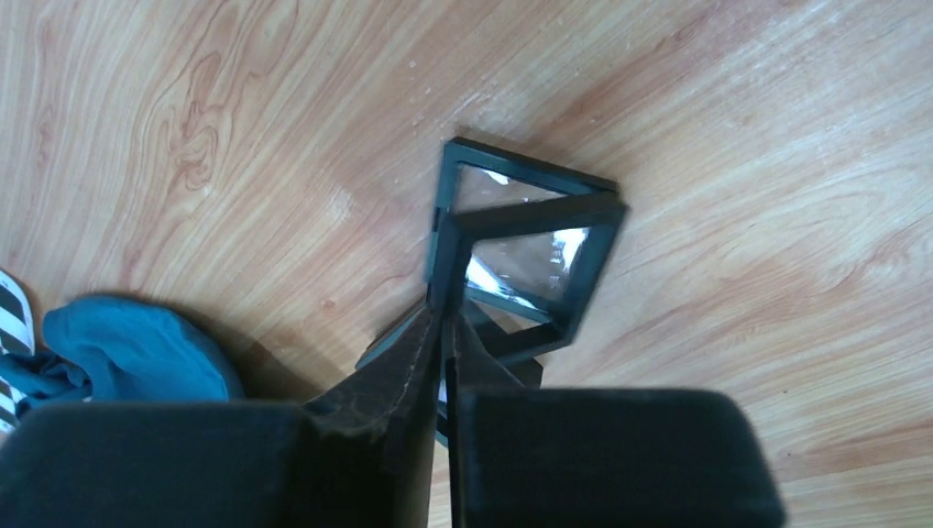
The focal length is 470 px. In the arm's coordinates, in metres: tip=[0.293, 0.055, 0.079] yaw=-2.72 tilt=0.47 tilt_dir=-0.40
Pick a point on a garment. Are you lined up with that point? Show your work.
Garment: at (131, 356)
Going straight down, the gripper lands at: (488, 244)
Gap right in the picture ~ -0.274 m
Gap up in the picture ~ -0.144 m
Picture right, in the arm's axes = (cos(yaw), sin(yaw)) = (cos(-2.72), sin(-2.72)) = (-0.912, -0.409)
Picture up, in the arm's axes = (-sin(yaw), cos(yaw)) = (0.409, -0.912)
Move = gap right * picture right + gap up * picture up = -0.274 * (-0.912, -0.409) + (-0.144) * (0.409, -0.912) = (0.191, 0.243) m
Target = tip + move = (0.293, 0.055) + (0.191, 0.243) = (0.484, 0.298) m
Length of the move = sqrt(0.191**2 + 0.243**2) = 0.309 m
Lined up (within 0.02 m)? 0.309 >= 0.02, so no
